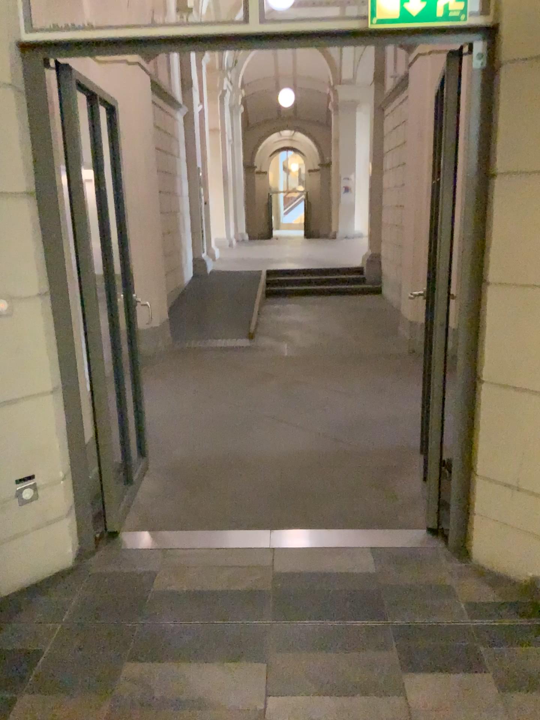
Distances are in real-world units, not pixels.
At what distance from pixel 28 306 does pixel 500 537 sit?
2164 mm

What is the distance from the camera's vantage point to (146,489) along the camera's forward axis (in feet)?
11.2

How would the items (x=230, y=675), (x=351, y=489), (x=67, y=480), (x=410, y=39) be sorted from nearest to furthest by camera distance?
(x=230, y=675)
(x=410, y=39)
(x=67, y=480)
(x=351, y=489)

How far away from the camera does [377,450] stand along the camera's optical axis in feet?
12.6

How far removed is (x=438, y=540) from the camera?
278 centimetres

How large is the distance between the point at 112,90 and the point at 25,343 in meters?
3.24

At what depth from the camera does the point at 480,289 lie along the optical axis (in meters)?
2.41

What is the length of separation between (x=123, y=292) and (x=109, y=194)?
20.3 inches

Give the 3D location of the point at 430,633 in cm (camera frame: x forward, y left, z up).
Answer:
(221, -60, -104)

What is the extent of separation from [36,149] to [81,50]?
435mm

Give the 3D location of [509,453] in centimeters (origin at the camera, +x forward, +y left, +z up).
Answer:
(238, -96, -40)

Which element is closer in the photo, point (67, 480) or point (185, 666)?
point (185, 666)

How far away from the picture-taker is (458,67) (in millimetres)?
2326

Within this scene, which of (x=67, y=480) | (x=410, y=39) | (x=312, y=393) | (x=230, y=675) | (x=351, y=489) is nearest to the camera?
(x=230, y=675)

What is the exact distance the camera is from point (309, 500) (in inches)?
127

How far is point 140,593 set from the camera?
2477 millimetres

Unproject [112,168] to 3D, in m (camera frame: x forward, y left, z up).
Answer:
(2.99, 0.78, 0.92)

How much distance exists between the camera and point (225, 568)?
8.63 feet

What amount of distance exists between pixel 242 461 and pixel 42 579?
4.81ft

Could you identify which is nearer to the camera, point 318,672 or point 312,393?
point 318,672

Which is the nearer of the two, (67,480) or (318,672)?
(318,672)

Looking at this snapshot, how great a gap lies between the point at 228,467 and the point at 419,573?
1462mm

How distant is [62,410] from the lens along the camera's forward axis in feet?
8.47
